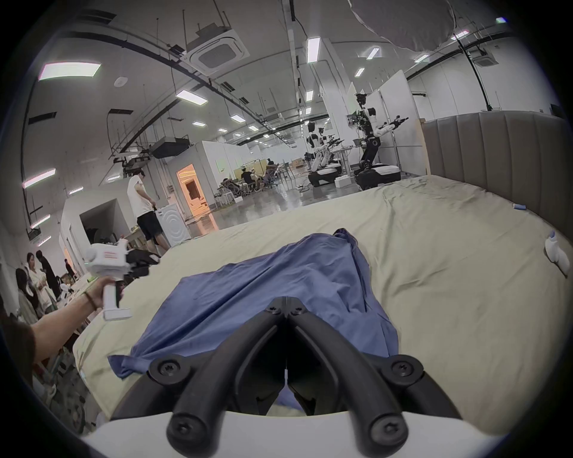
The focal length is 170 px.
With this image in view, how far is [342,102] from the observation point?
15.286 ft

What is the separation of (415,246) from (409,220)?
0.159 metres

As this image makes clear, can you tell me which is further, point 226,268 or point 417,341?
point 226,268

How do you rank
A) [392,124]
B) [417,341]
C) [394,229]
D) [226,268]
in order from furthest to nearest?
[392,124]
[226,268]
[394,229]
[417,341]

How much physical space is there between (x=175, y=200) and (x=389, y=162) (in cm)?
857.6

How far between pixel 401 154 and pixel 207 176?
7.264 m

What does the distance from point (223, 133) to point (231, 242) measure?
29.354 feet

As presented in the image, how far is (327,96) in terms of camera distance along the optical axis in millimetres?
4718

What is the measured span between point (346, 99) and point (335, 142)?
275.3 centimetres

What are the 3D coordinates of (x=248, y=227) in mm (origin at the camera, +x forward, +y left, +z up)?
(949, 214, 10)

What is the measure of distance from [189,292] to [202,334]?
226 mm

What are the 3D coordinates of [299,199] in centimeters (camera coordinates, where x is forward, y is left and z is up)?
(344.6, -27.6, 60.8)

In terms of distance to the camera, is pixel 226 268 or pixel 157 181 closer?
pixel 226 268

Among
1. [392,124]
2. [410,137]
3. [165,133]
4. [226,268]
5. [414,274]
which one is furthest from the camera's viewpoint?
[165,133]

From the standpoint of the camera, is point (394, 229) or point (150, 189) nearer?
point (394, 229)

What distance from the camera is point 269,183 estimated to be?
672.4 centimetres

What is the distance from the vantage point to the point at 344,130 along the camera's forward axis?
5.109 metres

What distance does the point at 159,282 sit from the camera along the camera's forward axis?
24.05 inches

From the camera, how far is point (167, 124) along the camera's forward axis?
592.6cm

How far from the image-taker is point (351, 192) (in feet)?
8.956

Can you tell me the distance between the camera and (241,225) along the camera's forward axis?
1.049 metres

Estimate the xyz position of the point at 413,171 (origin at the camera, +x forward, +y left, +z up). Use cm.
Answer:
(235.7, -225.7, 103.7)

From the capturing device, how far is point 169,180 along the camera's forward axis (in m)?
6.756
